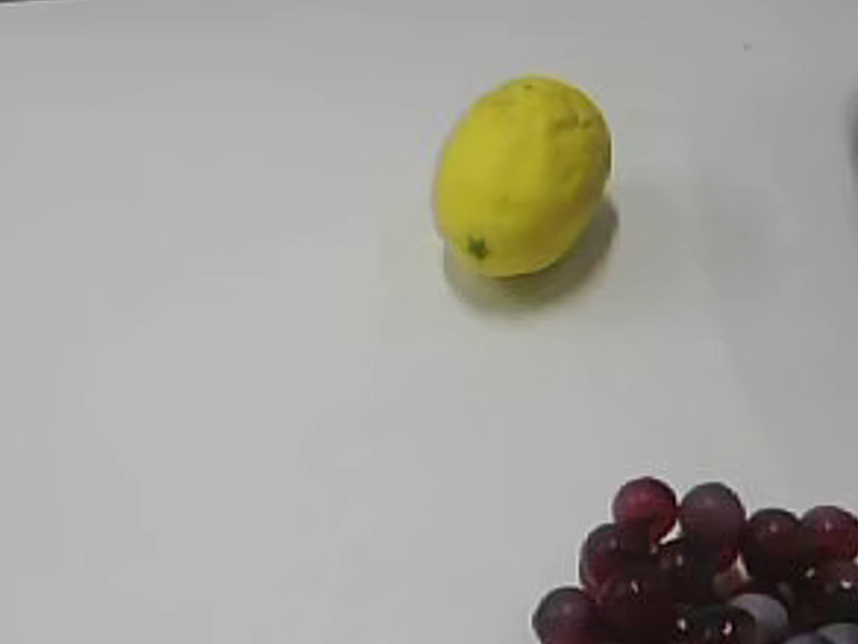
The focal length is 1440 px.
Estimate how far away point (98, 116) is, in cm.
61.4
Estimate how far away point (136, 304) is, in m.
0.53
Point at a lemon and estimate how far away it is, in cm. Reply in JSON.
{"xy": [521, 177], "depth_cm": 48.2}
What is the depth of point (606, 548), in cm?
37.3
